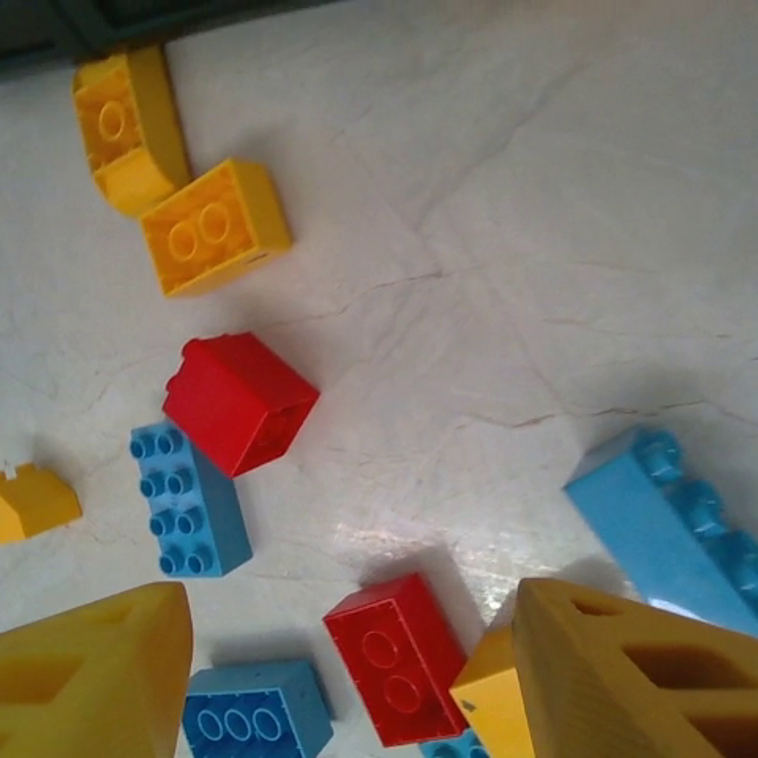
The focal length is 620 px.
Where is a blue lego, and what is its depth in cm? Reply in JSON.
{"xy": [198, 525], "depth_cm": 23.9}
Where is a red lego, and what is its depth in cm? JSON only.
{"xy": [398, 646], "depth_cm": 20.1}
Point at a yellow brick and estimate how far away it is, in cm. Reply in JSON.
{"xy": [22, 506], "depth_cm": 28.9}
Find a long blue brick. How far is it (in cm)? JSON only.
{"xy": [255, 709], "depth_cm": 24.3}
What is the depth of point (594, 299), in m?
0.174
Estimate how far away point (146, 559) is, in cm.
29.1
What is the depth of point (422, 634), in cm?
20.0
